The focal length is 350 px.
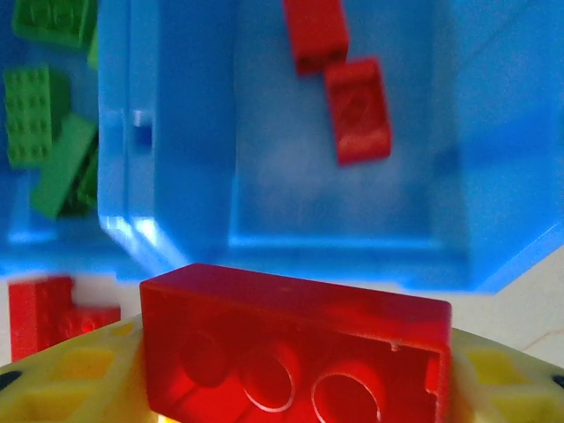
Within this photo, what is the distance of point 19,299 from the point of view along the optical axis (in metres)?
0.22

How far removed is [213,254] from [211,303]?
119 millimetres

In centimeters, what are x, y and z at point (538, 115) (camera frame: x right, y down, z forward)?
(8.9, -3.3, 11.8)

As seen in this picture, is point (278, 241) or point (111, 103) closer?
point (111, 103)

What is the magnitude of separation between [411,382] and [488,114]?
134 mm

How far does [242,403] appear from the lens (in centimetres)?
7.0

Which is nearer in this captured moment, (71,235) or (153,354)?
(153,354)

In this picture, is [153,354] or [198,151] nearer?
[153,354]

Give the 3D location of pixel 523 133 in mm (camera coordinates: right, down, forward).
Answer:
(89, -29, 125)

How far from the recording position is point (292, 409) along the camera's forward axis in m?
0.07

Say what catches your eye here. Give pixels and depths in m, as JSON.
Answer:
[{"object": "red lego", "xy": [295, 344], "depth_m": 0.065}]

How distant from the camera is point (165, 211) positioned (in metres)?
0.13

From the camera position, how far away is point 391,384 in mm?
63

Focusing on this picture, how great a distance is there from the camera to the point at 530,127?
12.2 centimetres

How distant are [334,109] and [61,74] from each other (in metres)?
0.19

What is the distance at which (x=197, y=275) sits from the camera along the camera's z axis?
82 mm

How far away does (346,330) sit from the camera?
2.38 inches

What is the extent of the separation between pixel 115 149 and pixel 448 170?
0.17 metres
